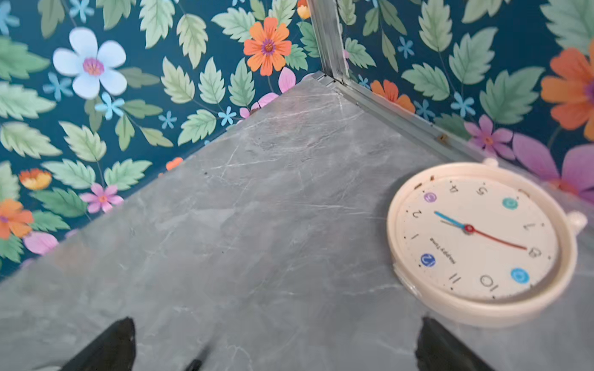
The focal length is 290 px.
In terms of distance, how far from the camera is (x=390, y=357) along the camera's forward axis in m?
0.240

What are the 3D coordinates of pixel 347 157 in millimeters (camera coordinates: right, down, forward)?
(64, -35, 381)

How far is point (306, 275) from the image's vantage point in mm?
297

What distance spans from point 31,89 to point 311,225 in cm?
39.6

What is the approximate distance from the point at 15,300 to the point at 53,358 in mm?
161

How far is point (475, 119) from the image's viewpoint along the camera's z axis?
1.151 feet

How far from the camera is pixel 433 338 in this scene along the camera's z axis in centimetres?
9.3

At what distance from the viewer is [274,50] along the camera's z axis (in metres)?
0.469

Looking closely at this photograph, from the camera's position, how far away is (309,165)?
1.282ft

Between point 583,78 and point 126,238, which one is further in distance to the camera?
point 126,238

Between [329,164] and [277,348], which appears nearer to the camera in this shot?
[277,348]

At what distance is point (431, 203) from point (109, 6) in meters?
0.423

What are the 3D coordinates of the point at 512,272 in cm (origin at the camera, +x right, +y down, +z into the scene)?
(14.8, 5.6, 22.1)

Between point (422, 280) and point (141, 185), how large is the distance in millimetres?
448

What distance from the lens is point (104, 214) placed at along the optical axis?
0.463 meters

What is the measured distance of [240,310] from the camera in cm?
29.5

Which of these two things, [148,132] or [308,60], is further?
[308,60]

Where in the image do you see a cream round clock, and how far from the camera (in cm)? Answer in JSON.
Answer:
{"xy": [478, 239], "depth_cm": 24.0}
